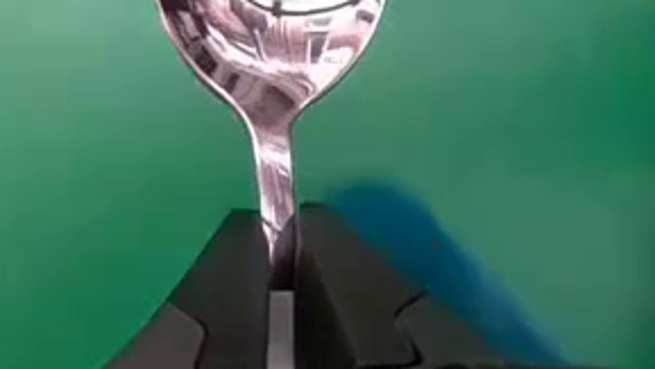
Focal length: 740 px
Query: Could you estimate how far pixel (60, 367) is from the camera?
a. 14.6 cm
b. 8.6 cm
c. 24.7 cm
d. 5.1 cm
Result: c
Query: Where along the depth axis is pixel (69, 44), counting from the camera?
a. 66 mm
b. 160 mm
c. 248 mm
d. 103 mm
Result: c
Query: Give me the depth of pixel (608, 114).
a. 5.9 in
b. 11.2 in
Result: b
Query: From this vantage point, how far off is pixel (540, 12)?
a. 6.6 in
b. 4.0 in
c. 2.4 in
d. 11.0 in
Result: d
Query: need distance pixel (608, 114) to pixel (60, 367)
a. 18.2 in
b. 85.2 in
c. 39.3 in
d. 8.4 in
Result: d
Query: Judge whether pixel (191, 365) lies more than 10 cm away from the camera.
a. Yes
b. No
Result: b
